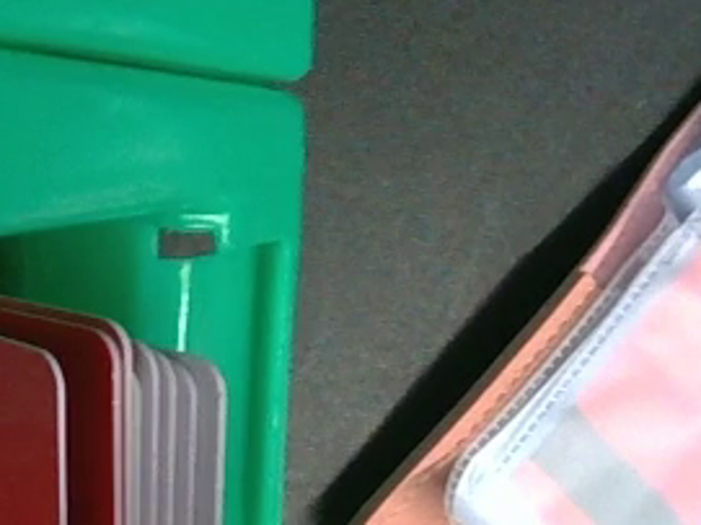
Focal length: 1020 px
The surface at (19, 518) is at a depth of 0.087 metres.
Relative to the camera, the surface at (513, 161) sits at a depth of 0.160 metres.
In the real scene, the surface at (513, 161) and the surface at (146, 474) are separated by 0.092 metres, point to point.
